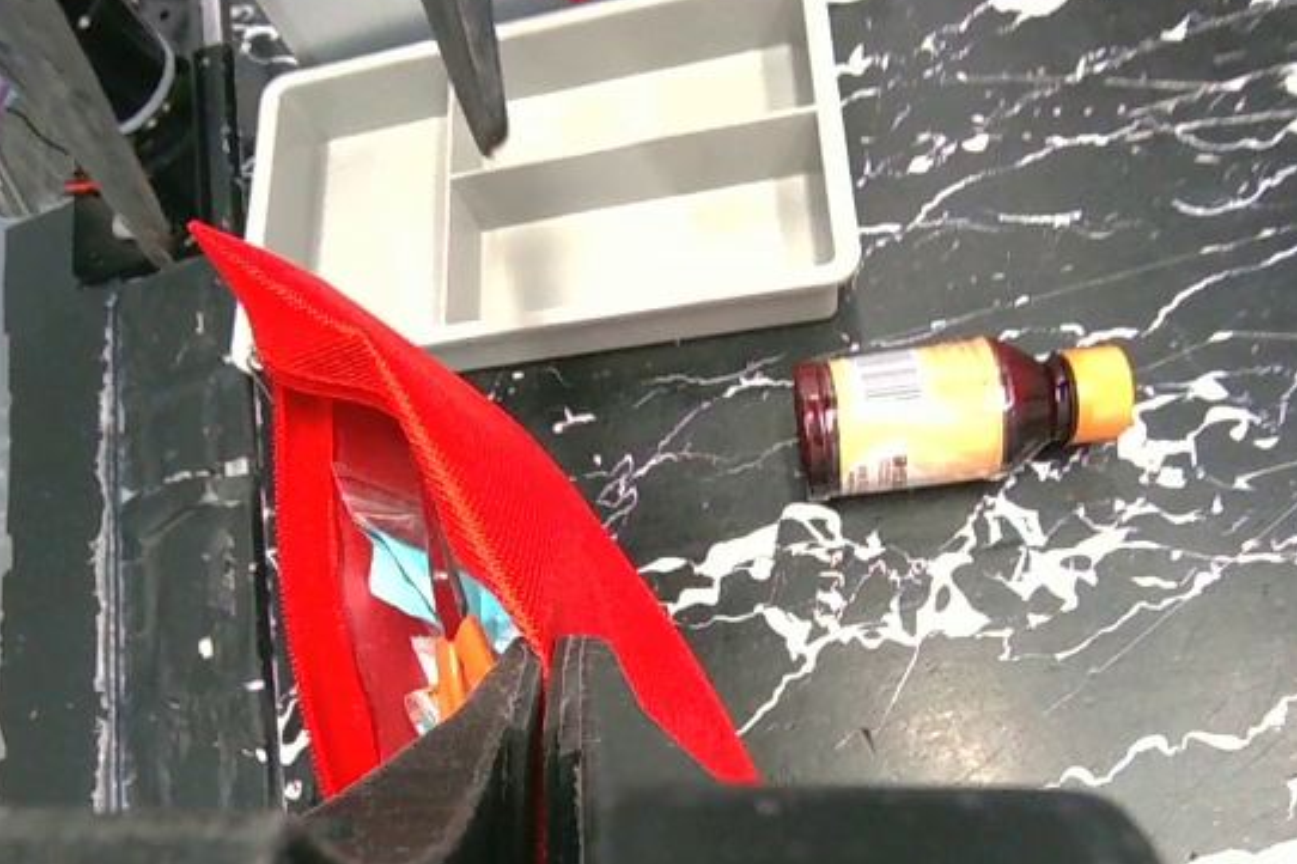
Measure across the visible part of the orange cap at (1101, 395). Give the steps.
Actual size ≈ 2.8 cm
Edges: (1096, 345), (1106, 438)
Size in the image = sqrt((1106 - 1096)^2 + (438 - 345)^2) = 94 px
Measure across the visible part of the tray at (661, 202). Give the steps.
Actual size ≈ 23.4 cm
Edges: (250, 222), (842, 135)
Size in the image = sqrt((842 - 250)^2 + (222 - 135)^2) = 598 px
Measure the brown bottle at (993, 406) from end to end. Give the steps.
Actual size ≈ 9.8 cm
Edges: (800, 431), (1133, 389)
Size in the image = sqrt((1133 - 800)^2 + (431 - 389)^2) = 336 px
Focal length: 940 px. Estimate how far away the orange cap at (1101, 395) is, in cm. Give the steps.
Distance from the camera = focal length * actual size / size in the image = 940 * 2.8 / 94 = 28.0 cm
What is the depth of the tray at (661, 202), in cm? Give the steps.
Distance from the camera = focal length * actual size / size in the image = 940 * 23.4 / 598 = 36.8 cm
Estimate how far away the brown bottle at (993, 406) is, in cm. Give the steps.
Distance from the camera = focal length * actual size / size in the image = 940 * 9.8 / 336 = 27.4 cm
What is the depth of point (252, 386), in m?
0.401
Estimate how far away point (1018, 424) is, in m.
0.278
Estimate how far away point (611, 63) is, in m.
0.389
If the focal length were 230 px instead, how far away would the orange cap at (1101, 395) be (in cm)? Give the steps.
Distance from the camera = focal length * actual size / size in the image = 230 * 2.8 / 94 = 6.9 cm
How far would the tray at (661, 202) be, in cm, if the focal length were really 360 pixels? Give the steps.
Distance from the camera = focal length * actual size / size in the image = 360 * 23.4 / 598 = 14.1 cm
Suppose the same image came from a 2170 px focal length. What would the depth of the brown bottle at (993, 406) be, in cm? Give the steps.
Distance from the camera = focal length * actual size / size in the image = 2170 * 9.8 / 336 = 63.3 cm
